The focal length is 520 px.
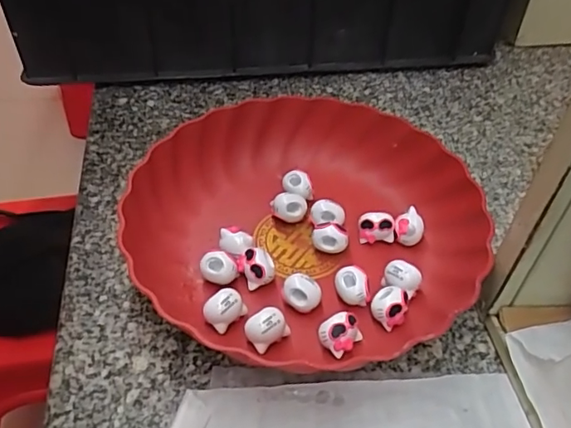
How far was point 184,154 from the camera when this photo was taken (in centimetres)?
41.1

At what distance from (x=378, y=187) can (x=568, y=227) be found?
175 millimetres

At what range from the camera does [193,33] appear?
0.547 metres

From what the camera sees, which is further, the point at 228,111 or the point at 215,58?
the point at 215,58

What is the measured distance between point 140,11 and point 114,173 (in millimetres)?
181

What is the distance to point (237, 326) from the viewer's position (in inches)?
13.41

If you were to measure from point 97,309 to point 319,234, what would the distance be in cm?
15.9

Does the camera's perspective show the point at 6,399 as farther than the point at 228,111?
Yes

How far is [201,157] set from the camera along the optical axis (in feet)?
1.385

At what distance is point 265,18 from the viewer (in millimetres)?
530

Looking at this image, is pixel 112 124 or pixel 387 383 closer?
pixel 387 383

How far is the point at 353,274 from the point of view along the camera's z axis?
344mm

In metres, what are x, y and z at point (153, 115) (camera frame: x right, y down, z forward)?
(-0.128, -0.095, 0.508)

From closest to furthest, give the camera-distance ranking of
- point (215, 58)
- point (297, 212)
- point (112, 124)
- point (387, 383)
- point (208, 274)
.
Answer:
point (387, 383)
point (208, 274)
point (297, 212)
point (112, 124)
point (215, 58)

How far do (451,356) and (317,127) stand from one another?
0.714 feet

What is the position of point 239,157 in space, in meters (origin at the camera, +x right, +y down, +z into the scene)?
(-0.039, -0.048, 0.440)

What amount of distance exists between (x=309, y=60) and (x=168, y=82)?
0.506 feet

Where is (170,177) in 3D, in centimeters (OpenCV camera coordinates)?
(-8.8, -2.7, 39.9)

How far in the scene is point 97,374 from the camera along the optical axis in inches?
12.41

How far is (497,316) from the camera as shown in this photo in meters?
0.333

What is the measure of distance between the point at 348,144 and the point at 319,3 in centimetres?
16.5

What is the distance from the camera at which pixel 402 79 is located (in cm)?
56.9

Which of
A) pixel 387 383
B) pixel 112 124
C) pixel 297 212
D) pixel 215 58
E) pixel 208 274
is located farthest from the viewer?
pixel 215 58
